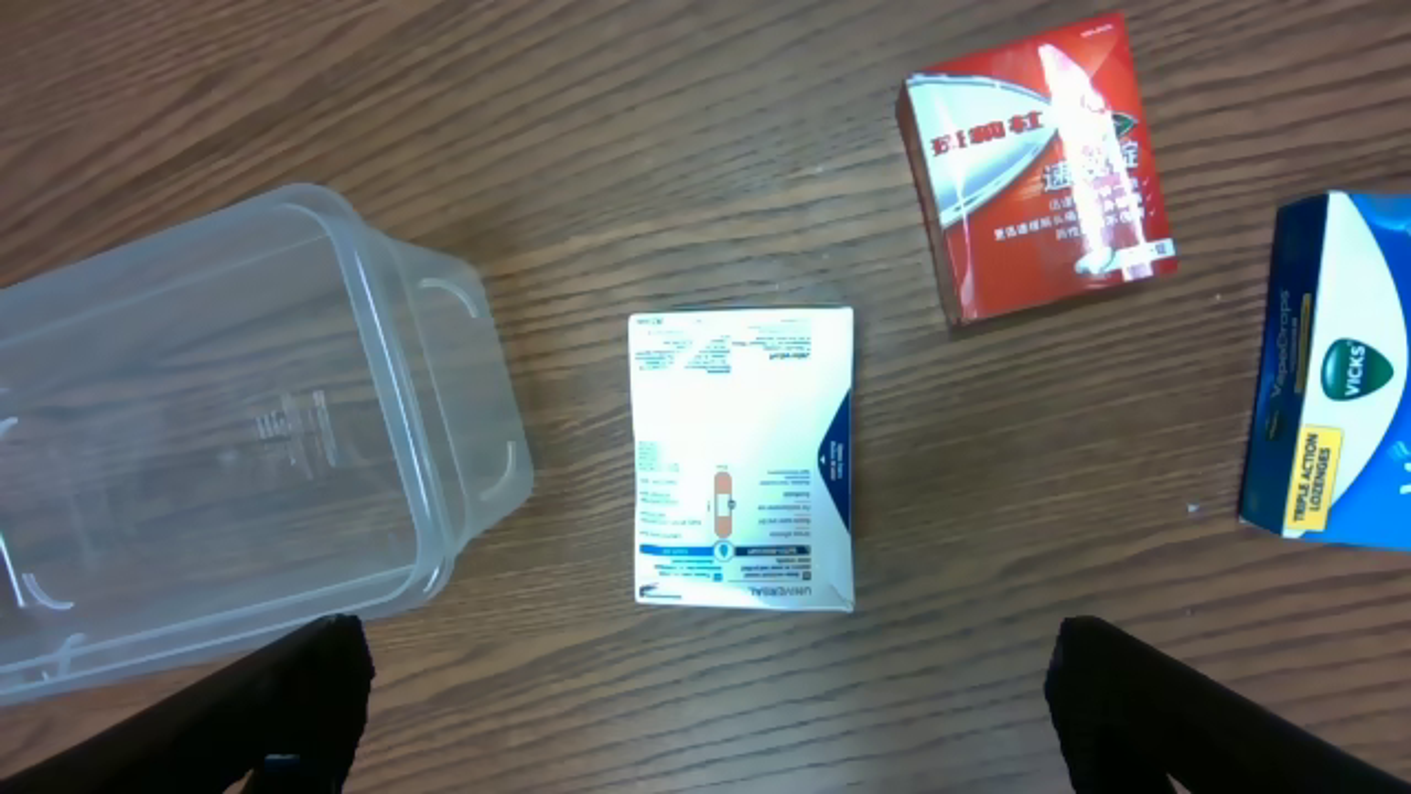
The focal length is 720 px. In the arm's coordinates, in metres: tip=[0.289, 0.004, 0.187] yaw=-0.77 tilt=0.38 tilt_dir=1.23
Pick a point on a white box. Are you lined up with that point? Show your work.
White box: pixel (741, 459)
Going straight down, the gripper lands at: (776, 454)
Error right in the picture: about -0.012 m
Error up in the picture: about -0.002 m
Picture right, in the arm's axes = (cos(yaw), sin(yaw)) = (cos(-0.77), sin(-0.77)) = (0.718, -0.696)
Picture up, in the arm's axes = (-sin(yaw), cos(yaw)) = (0.696, 0.718)
Move = error right * picture right + error up * picture up = -0.012 * (0.718, -0.696) + (-0.002) * (0.696, 0.718) = (-0.010, 0.007) m
Target = tip + move = (0.289, 0.004) + (-0.010, 0.007) = (0.279, 0.011) m
Length of the move = sqrt((-0.010)^2 + 0.007^2) = 0.012 m
Lined up (within 0.02 m)? 0.012 < 0.02, so yes
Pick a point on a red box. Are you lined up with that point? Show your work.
Red box: pixel (1037, 164)
Going straight down, the gripper lands at: (776, 454)
Error right in the picture: about 0.086 m
Error up in the picture: about 0.100 m
Picture right, in the arm's axes = (cos(yaw), sin(yaw)) = (cos(-0.77), sin(-0.77)) = (0.718, -0.696)
Picture up, in the arm's axes = (-sin(yaw), cos(yaw)) = (0.696, 0.718)
Move = error right * picture right + error up * picture up = 0.086 * (0.718, -0.696) + 0.100 * (0.696, 0.718) = (0.131, 0.012) m
Target = tip + move = (0.289, 0.004) + (0.131, 0.012) = (0.420, 0.016) m
Length of the move = sqrt(0.131^2 + 0.012^2) = 0.132 m
Lined up (within 0.02 m)? 0.132 >= 0.02, so no
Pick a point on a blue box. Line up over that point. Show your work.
Blue box: pixel (1334, 362)
Going straight down, the gripper lands at: (776, 454)
Error right in the picture: about 0.178 m
Error up in the picture: about 0.035 m
Picture right, in the arm's axes = (cos(yaw), sin(yaw)) = (cos(-0.77), sin(-0.77)) = (0.718, -0.696)
Picture up, in the arm's axes = (-sin(yaw), cos(yaw)) = (0.696, 0.718)
Move = error right * picture right + error up * picture up = 0.178 * (0.718, -0.696) + 0.035 * (0.696, 0.718) = (0.152, -0.099) m
Target = tip + move = (0.289, 0.004) + (0.152, -0.099) = (0.441, -0.095) m
Length of the move = sqrt(0.152^2 + (-0.099)^2) = 0.181 m
Already lined up (within 0.02 m)? 0.181 >= 0.02, so no
